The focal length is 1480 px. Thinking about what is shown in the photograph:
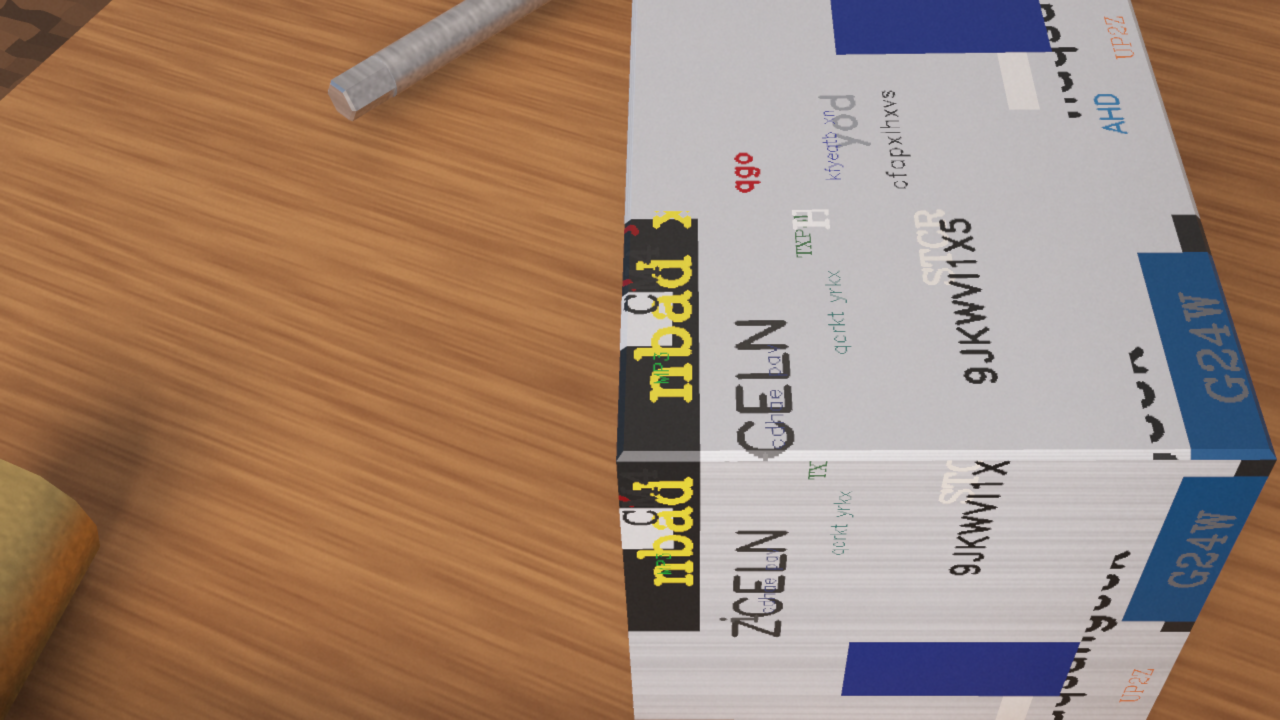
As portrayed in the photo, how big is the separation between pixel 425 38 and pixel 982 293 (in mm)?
145

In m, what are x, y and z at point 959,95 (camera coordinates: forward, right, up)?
(0.191, 0.041, 0.034)

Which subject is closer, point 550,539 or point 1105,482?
point 1105,482

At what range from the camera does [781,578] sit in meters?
0.173

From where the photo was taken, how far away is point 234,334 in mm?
250

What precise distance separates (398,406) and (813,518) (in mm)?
96

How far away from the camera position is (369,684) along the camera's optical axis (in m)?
0.207

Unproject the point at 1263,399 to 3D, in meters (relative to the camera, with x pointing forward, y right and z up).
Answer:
(0.235, 0.099, -0.006)

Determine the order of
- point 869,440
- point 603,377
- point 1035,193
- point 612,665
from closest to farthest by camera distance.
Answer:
point 869,440
point 1035,193
point 612,665
point 603,377

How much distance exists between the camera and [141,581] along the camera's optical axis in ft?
0.719

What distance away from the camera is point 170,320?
253 millimetres

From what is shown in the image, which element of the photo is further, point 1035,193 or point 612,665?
point 612,665

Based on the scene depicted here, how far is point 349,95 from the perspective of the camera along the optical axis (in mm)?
270

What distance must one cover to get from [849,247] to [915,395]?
2.3cm

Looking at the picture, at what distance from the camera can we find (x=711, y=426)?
158 millimetres

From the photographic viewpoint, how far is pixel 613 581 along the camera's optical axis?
0.711 ft

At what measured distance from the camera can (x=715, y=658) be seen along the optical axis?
0.188 meters

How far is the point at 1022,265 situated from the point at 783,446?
0.039 metres

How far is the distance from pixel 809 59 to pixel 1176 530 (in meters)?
0.077

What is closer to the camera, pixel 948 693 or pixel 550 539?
pixel 948 693

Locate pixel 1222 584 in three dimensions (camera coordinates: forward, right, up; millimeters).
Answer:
(213, 84, -32)

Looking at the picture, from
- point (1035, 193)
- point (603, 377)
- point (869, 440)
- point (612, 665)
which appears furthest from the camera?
point (603, 377)

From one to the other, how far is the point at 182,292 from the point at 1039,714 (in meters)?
0.156
